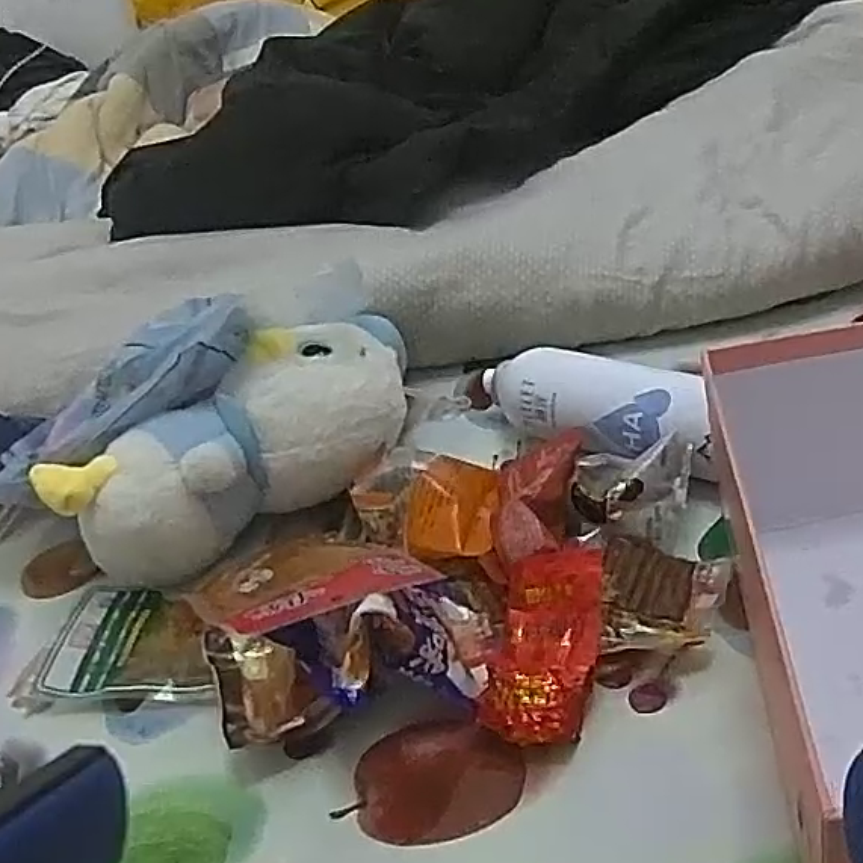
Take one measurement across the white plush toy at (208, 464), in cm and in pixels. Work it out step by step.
True size: about 23.8 cm
Edges: (83, 540), (400, 350)
Size in pixels = sqrt((400 - 83)^2 + (540 - 350)^2) = 370 px
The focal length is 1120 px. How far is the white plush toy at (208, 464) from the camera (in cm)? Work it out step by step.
Depth = focal length * true size / size in pixels = 1120 * 23.8 / 370 = 72.0 cm
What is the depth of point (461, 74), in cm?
99.3
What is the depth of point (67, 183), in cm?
140.0
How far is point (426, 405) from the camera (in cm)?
79.8
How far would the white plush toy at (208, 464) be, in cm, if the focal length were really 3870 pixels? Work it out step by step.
Depth = focal length * true size / size in pixels = 3870 * 23.8 / 370 = 248.9 cm
